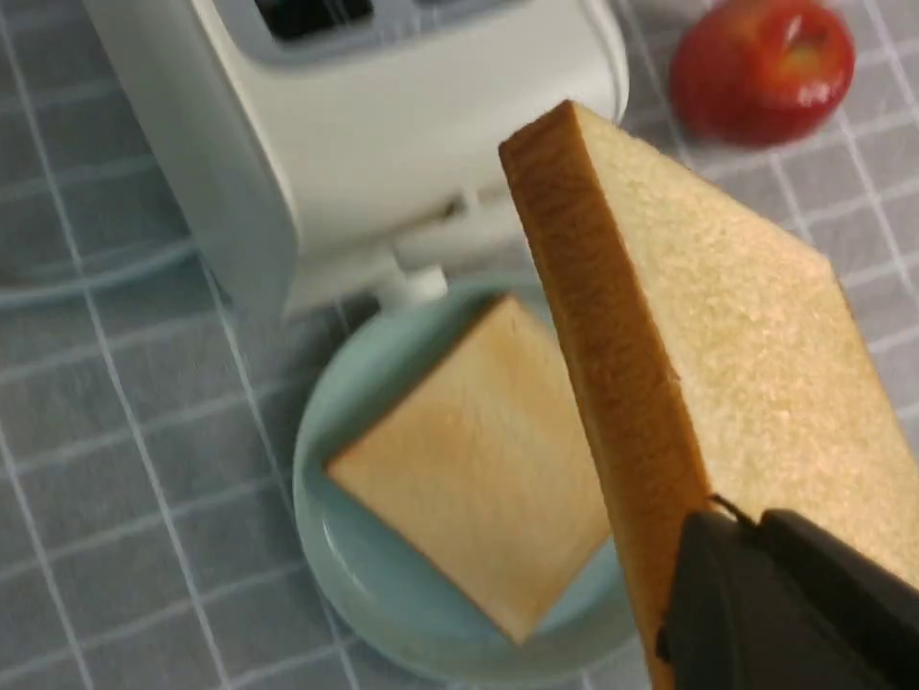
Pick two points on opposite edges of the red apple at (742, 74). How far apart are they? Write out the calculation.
Actual span ≈ 8.1 cm
Edges: (668, 74), (853, 74)
Apparent span = 853 − 668 = 185 px
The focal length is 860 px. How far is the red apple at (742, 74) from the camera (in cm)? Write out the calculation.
Depth = focal length × actual span ÷ apparent span = 860 × 8.1 ÷ 185 = 37.7 cm
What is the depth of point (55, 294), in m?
0.356
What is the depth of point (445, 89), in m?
0.243
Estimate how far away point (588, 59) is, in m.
0.258
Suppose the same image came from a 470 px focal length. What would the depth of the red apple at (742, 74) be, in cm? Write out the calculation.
Depth = focal length × actual span ÷ apparent span = 470 × 8.1 ÷ 185 = 20.6 cm
